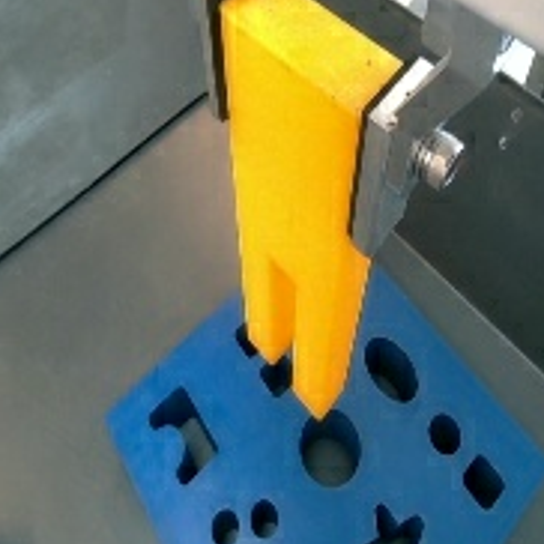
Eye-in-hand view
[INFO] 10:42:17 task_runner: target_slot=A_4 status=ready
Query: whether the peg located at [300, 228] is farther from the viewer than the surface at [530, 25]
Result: yes
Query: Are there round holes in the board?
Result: Yes, several.
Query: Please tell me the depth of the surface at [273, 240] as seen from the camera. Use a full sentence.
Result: From the lens, the surface at [273, 240] is about 6.6 in away.
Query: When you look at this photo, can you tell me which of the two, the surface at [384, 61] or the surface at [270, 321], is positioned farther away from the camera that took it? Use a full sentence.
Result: Comparing the surface at [270, 321] and the surface at [384, 61], the more distant object is the surface at [270, 321].
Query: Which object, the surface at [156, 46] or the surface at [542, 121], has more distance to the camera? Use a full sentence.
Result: Looking at the surface at [156, 46] and the surface at [542, 121], the one further back is the surface at [156, 46].
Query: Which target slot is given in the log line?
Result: The target slot is A_4.
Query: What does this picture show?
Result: A gripper holds a yellow two-pronged piece above a blue board with variously shaped holes, on a grey surface.
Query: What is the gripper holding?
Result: A yellow two-pronged piece
